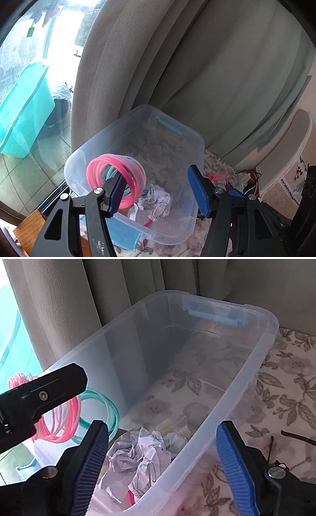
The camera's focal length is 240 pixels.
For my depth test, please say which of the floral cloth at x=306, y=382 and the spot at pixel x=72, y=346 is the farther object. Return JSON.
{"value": "floral cloth at x=306, y=382"}
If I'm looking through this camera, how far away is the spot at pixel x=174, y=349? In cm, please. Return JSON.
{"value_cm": 42.9}
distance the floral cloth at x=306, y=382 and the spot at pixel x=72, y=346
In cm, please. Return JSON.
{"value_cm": 39.4}
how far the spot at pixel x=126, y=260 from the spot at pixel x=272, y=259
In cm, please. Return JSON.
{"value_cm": 27.3}
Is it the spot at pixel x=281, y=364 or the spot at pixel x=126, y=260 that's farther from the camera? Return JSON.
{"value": "spot at pixel x=281, y=364"}
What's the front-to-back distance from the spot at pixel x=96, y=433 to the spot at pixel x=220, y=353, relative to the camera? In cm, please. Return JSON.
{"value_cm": 26.3}
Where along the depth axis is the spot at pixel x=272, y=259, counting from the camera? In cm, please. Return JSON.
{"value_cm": 37.7}
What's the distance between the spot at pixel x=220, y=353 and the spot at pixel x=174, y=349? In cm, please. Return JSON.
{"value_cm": 8.9}
